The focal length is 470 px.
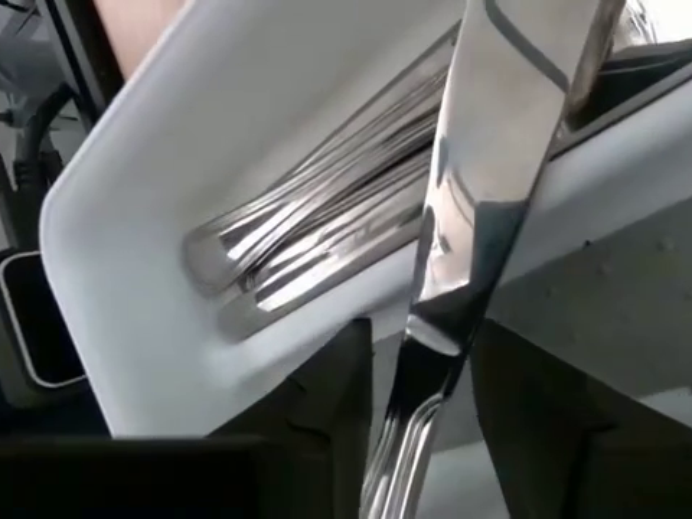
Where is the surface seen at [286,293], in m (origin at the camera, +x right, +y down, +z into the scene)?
(-0.017, 0.010, 0.137)

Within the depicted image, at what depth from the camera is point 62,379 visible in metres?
0.142

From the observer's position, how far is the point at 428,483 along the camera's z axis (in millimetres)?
127

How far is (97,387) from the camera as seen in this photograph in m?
0.130

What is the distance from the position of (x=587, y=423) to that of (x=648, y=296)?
1.95 inches

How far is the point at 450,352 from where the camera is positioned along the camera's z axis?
0.280 feet

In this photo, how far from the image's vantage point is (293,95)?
115 millimetres

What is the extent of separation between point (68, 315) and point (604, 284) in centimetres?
13.7

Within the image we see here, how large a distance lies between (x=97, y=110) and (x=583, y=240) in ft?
0.605

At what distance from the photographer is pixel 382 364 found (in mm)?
133

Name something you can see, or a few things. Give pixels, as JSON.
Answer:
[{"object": "mirror-polished metal knife", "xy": [482, 188]}]

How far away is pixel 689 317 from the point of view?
0.295 feet

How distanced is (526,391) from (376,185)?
63 millimetres

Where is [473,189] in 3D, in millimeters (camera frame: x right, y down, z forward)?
(22, -12, 79)

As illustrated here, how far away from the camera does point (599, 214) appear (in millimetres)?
93

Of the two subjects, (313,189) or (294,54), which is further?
(313,189)

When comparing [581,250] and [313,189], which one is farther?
[313,189]
